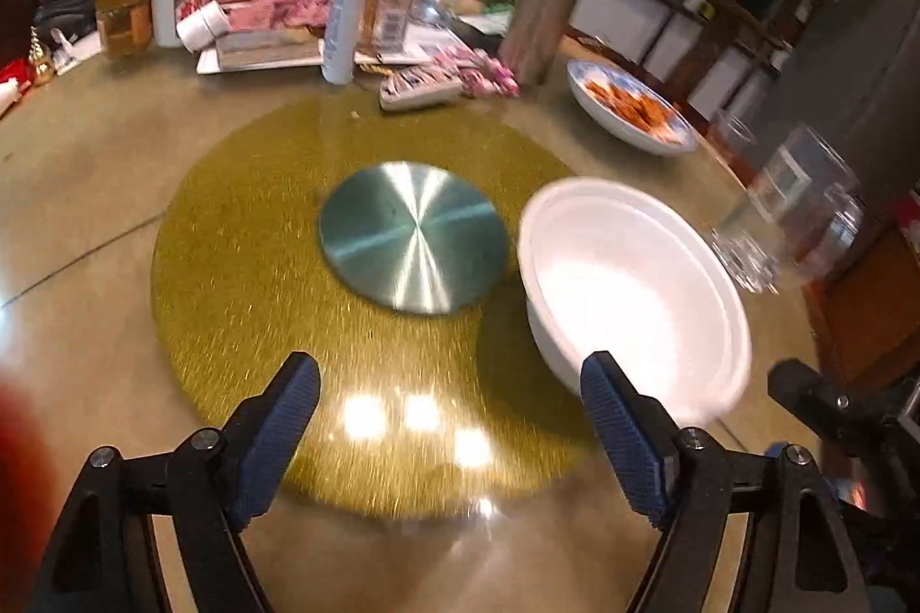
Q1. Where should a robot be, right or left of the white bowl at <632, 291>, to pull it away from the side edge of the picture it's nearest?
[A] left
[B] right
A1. [A]

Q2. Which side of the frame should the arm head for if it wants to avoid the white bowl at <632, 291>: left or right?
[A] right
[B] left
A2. [B]

